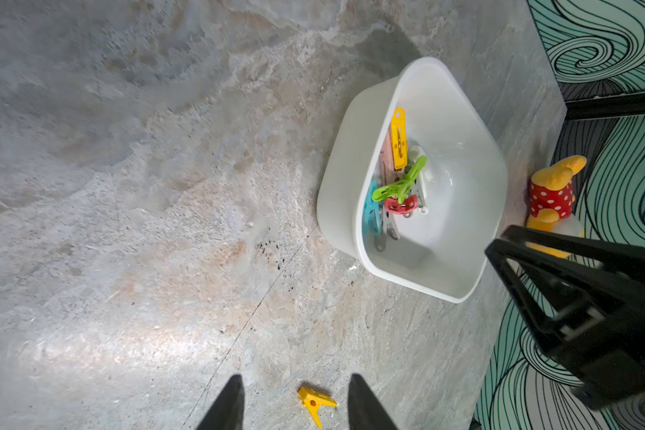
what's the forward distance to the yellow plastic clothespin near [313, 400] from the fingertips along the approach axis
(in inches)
Close to 4.5 in.
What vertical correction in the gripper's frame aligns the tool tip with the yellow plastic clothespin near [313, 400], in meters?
Shift 0.186 m down.
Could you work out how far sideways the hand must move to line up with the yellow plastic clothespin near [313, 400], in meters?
About 0.018 m right, I think.
